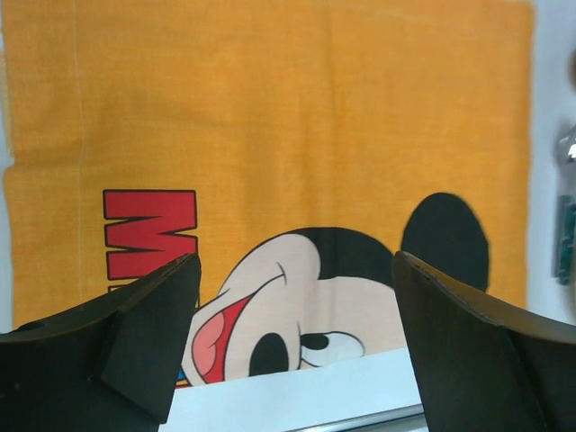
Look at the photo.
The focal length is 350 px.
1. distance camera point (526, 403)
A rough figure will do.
approximately 0.06 m
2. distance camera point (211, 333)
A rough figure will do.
approximately 0.32 m
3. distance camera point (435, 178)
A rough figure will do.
approximately 0.41 m
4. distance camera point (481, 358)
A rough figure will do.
approximately 0.08 m
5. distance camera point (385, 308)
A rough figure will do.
approximately 0.39 m
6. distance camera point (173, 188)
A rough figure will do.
approximately 0.31 m
